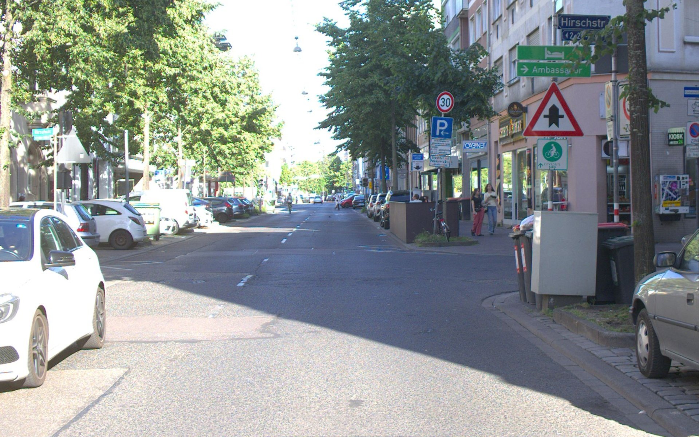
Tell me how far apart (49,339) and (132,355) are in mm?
2061

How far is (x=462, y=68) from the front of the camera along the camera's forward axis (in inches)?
1401

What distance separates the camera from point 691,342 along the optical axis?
8931 mm

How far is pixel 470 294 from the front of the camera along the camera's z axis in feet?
62.8

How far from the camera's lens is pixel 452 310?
1636 centimetres

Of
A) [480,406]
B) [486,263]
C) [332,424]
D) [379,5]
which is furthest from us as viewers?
[379,5]

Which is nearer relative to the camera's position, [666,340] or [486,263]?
[666,340]

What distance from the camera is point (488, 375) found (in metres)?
10.8

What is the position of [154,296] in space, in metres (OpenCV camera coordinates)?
(-2.85, 1.21, 18.52)

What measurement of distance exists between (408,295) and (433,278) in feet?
12.3

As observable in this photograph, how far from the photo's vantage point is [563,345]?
41.5ft

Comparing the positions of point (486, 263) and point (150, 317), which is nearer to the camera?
point (150, 317)

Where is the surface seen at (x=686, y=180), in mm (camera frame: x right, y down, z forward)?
(8915, -893, 32825)

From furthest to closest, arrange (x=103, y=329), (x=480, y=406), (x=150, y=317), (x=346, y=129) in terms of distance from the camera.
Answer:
(x=346, y=129), (x=150, y=317), (x=103, y=329), (x=480, y=406)

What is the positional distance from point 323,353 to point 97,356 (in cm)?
216

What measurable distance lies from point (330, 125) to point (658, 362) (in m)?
66.4

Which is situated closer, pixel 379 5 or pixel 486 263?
pixel 486 263

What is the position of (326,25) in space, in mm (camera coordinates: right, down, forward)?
(-1081, -9517, 63326)

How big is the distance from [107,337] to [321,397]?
396 centimetres

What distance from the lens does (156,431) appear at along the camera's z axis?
321 inches

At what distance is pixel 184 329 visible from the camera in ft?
47.7

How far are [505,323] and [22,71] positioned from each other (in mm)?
17586

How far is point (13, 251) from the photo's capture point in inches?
439
